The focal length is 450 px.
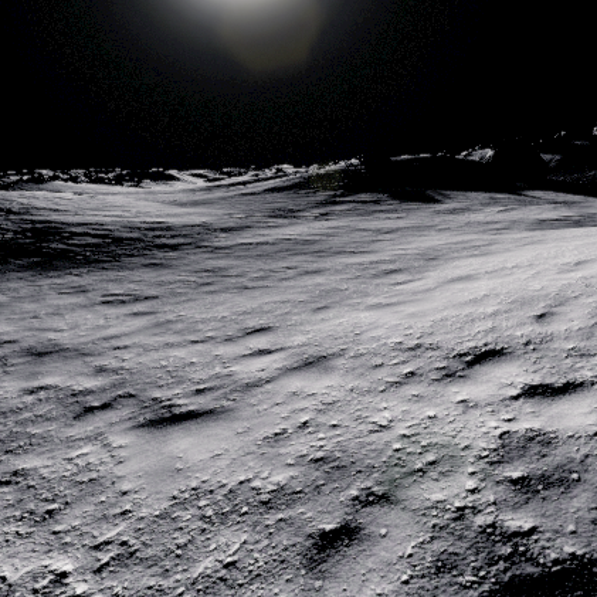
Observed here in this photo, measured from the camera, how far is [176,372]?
6951mm

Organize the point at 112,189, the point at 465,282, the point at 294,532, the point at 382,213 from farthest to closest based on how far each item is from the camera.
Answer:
the point at 112,189
the point at 382,213
the point at 465,282
the point at 294,532

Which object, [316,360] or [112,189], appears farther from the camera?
[112,189]

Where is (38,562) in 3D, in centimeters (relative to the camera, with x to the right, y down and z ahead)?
(-184, 187, 379)

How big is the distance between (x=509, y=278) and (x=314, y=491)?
19.0 feet

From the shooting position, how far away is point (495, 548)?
9.02 feet

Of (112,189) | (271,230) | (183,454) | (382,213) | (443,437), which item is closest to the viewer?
(443,437)

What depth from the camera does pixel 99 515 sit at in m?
4.12

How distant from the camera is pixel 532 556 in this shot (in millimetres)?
2631

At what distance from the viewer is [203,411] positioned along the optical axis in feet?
18.0

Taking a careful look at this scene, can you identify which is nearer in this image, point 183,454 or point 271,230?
point 183,454

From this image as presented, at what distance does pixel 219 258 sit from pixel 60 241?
7.00 m

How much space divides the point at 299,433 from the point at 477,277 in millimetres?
5562

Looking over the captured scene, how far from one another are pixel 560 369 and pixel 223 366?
4.46 meters

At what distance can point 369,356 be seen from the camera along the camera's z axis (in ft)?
19.4

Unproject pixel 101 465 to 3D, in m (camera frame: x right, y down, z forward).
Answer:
(-1.84, 1.56, 4.83)

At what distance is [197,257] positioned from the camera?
1488 centimetres

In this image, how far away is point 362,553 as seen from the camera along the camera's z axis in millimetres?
3005

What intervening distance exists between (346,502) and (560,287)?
16.7 feet

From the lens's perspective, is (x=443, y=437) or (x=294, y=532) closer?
(x=294, y=532)

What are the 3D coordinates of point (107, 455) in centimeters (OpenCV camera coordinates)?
(-186, 152, 501)

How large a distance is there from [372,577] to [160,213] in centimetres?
2350

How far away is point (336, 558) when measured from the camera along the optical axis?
304 centimetres
